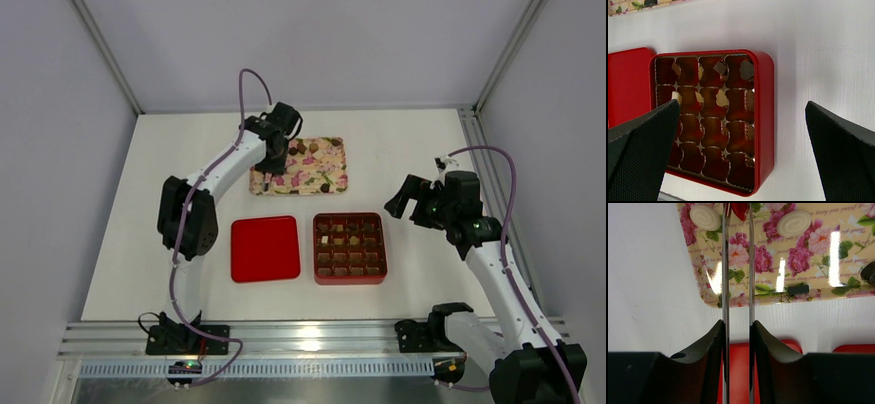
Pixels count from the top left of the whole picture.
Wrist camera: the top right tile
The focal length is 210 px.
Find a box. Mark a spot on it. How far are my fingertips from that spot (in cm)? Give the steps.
Where the fingertips would meet: pixel (741, 104), depth ≈ 14.9 cm
Box: pixel (765, 112), depth ≈ 26.3 cm
Forward = object depth - fingertip depth = 26.3 - 14.9 = 11.4 cm
Right of the fingertips ≈ 2.8 cm
Down from the fingertips ≈ 2.4 cm
Straight-line distance = √(forward² + right² + down²) = √(11.4² + 2.8² + 2.4²) = 12.0 cm
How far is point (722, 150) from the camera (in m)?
0.28
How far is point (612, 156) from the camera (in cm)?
7.6
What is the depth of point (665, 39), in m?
0.38
